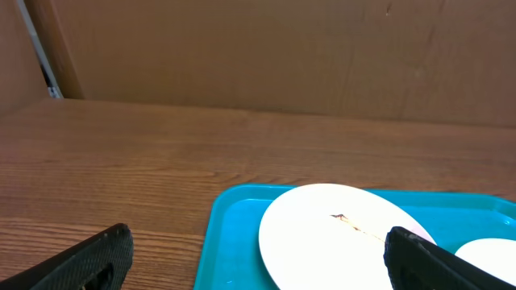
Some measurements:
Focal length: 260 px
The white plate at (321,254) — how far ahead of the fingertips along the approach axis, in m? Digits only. 0.125
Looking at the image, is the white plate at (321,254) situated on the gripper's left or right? right
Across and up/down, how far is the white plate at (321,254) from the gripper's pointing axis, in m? right: 0.065, down: 0.151
